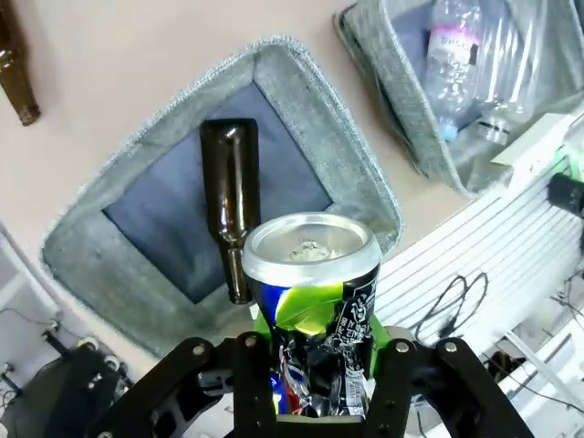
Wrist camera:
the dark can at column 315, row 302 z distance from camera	4.2 in
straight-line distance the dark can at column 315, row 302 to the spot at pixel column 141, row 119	11.7 in
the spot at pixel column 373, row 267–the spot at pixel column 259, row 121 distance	9.9 in
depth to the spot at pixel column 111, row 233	13.1 in
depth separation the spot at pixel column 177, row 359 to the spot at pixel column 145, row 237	9.9 in
